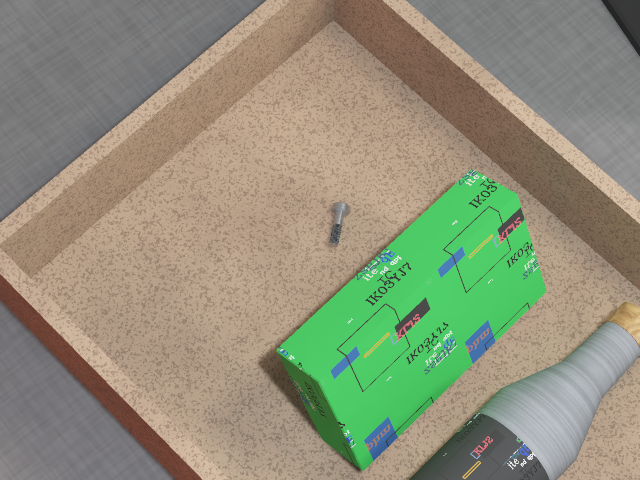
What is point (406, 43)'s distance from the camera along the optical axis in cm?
102.3

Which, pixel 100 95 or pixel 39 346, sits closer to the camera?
pixel 39 346

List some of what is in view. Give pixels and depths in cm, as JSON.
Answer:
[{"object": "bolt", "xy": [338, 221], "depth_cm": 101.6}]

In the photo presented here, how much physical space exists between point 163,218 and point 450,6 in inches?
9.73

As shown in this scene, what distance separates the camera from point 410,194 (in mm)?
1034

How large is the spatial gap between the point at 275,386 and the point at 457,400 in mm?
111

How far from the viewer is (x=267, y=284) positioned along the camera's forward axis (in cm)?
100.7

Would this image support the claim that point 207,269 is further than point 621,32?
No

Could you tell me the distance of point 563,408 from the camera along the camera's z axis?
923 mm

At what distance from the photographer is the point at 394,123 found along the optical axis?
105.4 cm

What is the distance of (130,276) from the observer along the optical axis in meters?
1.007

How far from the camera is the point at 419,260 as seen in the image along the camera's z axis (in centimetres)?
91.7

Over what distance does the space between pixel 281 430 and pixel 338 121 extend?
21.2 cm

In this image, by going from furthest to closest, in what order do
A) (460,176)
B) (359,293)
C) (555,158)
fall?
1. (460,176)
2. (555,158)
3. (359,293)

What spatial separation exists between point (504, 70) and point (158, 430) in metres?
0.354

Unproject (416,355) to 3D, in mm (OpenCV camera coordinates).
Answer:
(56, 67, 931)

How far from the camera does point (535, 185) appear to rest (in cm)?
102.3

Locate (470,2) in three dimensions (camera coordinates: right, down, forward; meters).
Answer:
(0.102, -0.161, 1.095)
